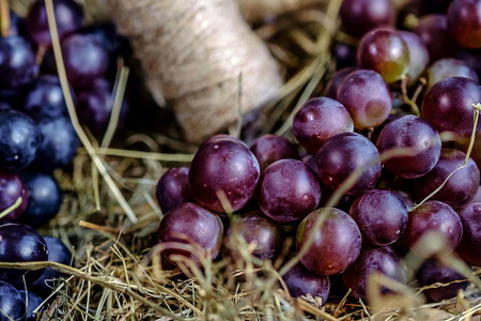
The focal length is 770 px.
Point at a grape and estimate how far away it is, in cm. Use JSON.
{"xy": [223, 173], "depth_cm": 19.6}
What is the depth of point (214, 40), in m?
0.247
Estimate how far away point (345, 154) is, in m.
0.193
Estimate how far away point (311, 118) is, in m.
0.207
